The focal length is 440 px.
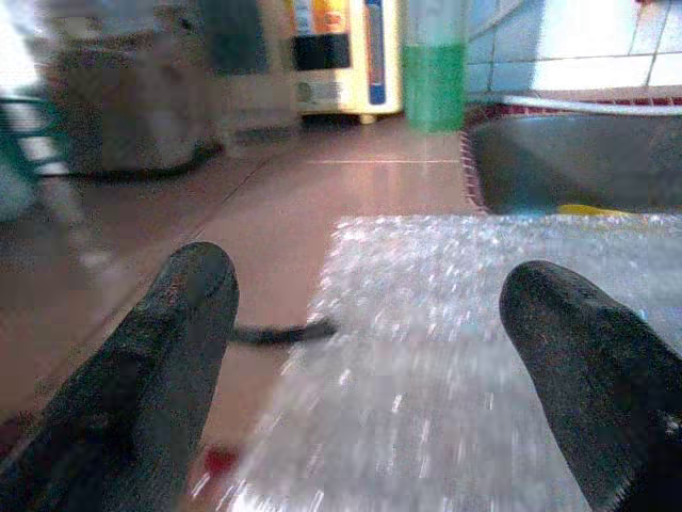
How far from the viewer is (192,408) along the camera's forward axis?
7.6cm

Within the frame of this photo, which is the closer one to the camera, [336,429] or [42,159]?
[336,429]

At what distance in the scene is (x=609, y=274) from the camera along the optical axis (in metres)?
0.200

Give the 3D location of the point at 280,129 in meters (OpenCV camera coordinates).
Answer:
(-0.065, -0.129, 0.438)

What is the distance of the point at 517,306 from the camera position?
100 millimetres

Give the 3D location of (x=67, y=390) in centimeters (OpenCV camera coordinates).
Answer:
(-3.9, 1.9, 6.1)

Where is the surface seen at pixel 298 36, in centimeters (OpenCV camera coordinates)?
(-4.7, -22.2, 43.4)

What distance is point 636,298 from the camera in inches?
7.30

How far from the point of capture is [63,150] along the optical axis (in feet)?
1.290

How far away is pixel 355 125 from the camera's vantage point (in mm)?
484

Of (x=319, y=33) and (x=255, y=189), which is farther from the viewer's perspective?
(x=319, y=33)

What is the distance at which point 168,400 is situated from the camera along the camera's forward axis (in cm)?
6.7

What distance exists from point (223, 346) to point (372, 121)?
427 millimetres

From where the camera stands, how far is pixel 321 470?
0.436ft

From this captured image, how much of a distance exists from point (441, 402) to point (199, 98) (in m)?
0.360

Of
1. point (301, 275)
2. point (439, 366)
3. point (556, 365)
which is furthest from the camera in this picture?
point (301, 275)

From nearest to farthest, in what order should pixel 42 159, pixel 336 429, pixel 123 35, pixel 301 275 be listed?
pixel 336 429, pixel 301 275, pixel 123 35, pixel 42 159

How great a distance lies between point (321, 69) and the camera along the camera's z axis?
0.447 m

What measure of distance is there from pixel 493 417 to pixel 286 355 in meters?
0.084

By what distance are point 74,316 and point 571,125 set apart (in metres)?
0.533

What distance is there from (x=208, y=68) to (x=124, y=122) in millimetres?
93

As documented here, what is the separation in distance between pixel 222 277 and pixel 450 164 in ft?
1.041
